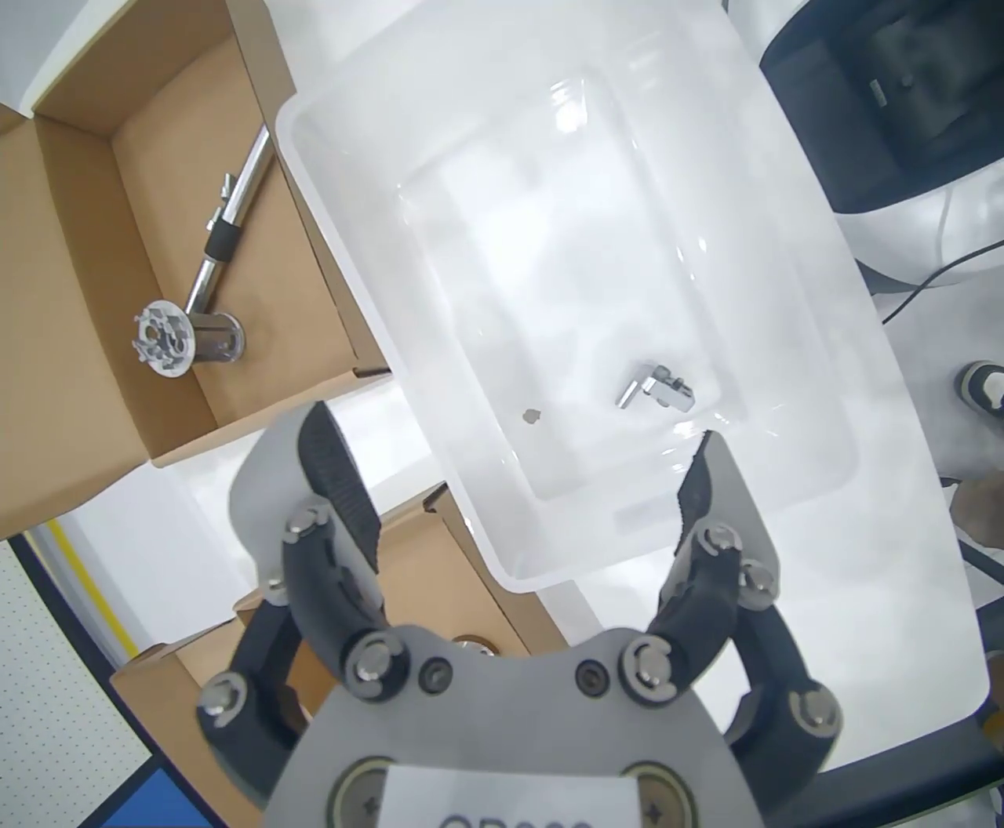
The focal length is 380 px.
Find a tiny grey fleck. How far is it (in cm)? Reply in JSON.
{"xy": [532, 415], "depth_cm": 28.6}
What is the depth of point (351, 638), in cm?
6.8
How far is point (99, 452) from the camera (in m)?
0.277
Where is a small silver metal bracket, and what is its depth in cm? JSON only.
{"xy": [656, 388], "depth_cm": 25.8}
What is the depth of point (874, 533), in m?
0.254
